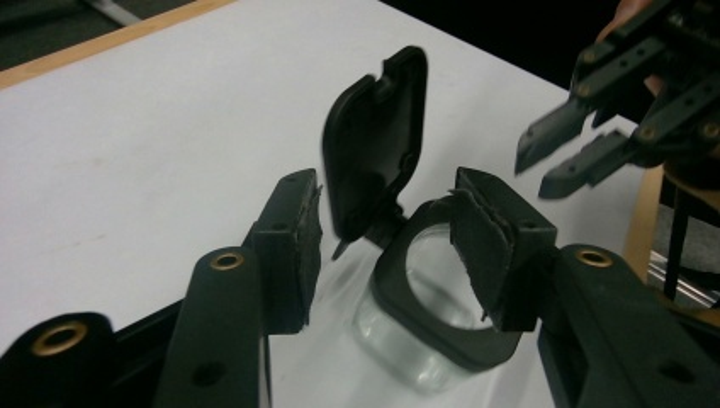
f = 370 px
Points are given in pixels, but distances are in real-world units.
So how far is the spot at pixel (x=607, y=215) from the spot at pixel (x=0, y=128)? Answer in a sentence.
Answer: The direct distance between the spot at pixel (x=607, y=215) and the spot at pixel (x=0, y=128) works out to 51.7 cm.
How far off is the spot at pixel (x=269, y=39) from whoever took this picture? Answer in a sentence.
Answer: The spot at pixel (x=269, y=39) is at a depth of 42.1 cm.
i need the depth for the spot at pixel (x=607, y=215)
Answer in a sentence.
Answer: The camera sees the spot at pixel (x=607, y=215) at a depth of 34.3 cm.
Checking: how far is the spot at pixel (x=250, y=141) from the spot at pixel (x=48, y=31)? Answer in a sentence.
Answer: The vector from the spot at pixel (x=250, y=141) to the spot at pixel (x=48, y=31) has a length of 142.7 cm.
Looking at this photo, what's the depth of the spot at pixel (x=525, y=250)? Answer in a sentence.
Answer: The distance from the camera to the spot at pixel (x=525, y=250) comes out to 7.8 cm.
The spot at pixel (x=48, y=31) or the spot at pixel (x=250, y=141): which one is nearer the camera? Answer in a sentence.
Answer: Between the spot at pixel (x=48, y=31) and the spot at pixel (x=250, y=141), the one more in the foreground is the spot at pixel (x=250, y=141).
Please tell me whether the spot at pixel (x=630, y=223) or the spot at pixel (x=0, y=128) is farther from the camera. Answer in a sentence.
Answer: Of the spot at pixel (x=630, y=223) and the spot at pixel (x=0, y=128), the more remote from the camera is the spot at pixel (x=630, y=223).
